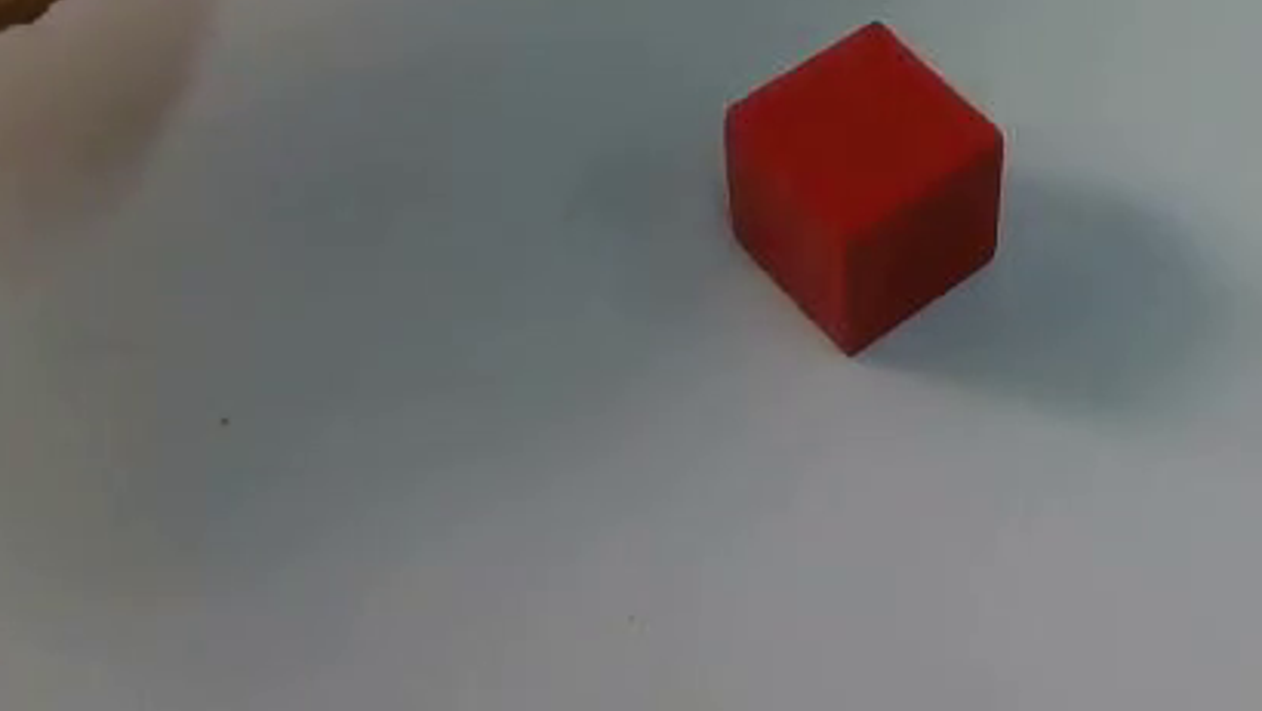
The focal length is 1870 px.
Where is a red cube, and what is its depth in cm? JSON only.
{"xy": [863, 183], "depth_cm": 44.2}
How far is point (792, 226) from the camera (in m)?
0.451
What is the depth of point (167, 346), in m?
0.471
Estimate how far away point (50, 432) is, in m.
0.455
